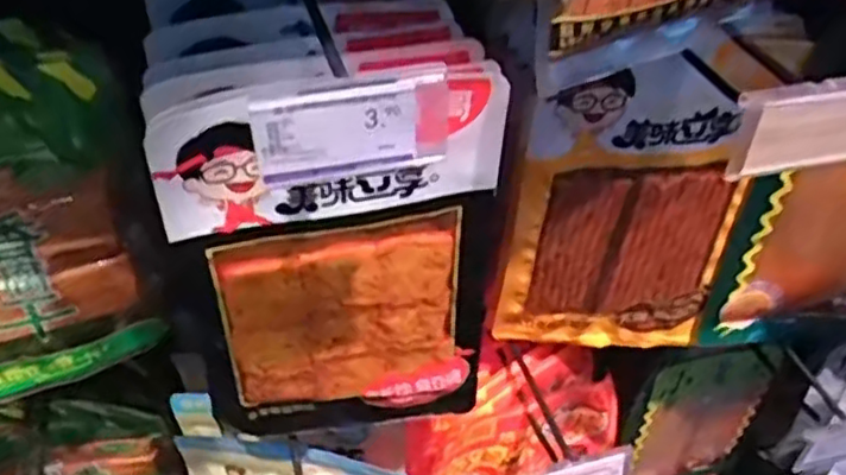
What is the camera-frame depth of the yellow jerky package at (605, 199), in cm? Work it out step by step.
Edge pixels: (655, 59), (653, 346)
Real span across the line of sight ≈ 19.8 cm
Apparent span = sqrt((655 - 653)^2 + (346 - 59)^2) = 287 px
Focal length ≈ 780 px
Distance from the camera = focal length * real span / apparent span = 780 * 19.8 / 287 = 53.8 cm
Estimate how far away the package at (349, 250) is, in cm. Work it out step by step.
Edge pixels: (316, 78), (316, 430)
Real span across the line of sight ≈ 20.7 cm
Apparent span = 430 - 78 = 352 px
Distance from the camera = focal length * real span / apparent span = 780 * 20.7 / 352 = 45.9 cm
